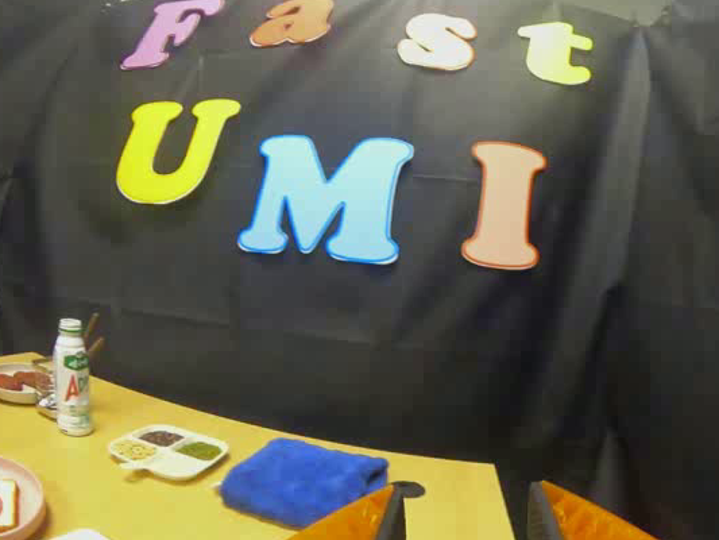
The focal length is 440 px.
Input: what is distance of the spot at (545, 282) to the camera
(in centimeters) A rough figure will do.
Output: 84 cm
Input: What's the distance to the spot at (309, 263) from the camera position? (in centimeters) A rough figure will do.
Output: 91 cm
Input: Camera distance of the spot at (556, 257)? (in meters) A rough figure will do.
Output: 0.85 m
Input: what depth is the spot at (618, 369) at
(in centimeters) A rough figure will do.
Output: 79 cm
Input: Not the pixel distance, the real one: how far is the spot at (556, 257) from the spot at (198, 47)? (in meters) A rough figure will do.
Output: 1.15 m
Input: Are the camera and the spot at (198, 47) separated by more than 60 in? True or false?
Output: False
